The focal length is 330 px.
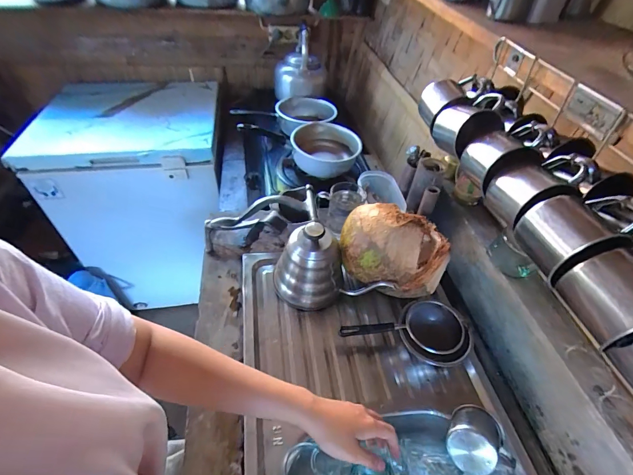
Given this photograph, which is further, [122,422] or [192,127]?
[192,127]

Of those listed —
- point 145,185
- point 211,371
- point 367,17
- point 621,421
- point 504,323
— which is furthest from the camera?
point 367,17

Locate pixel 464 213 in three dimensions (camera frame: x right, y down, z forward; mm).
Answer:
(300, -49, 671)

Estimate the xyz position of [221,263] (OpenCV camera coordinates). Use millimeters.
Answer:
(-199, 55, 692)

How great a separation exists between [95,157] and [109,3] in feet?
1.96

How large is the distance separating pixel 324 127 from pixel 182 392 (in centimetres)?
80.4

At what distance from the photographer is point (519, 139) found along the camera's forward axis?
0.40 metres

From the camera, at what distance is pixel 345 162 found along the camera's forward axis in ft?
2.89

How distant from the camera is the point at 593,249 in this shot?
0.873ft

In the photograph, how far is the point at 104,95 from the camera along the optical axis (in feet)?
4.40

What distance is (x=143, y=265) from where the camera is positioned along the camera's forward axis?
4.049ft

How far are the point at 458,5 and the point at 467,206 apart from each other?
1.209 ft

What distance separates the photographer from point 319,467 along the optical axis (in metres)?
0.49

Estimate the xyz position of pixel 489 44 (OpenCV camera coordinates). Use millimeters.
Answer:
(252, -281, 480)

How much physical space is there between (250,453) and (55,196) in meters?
1.07

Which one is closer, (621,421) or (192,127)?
(621,421)

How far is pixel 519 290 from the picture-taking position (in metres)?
0.55

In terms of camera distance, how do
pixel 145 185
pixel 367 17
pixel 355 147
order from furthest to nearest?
1. pixel 367 17
2. pixel 145 185
3. pixel 355 147

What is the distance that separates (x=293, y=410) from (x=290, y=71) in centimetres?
106.8

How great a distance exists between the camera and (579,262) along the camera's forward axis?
0.897 feet

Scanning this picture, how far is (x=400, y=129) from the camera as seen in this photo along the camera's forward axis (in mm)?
1074

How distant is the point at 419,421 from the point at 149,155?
39.90 inches
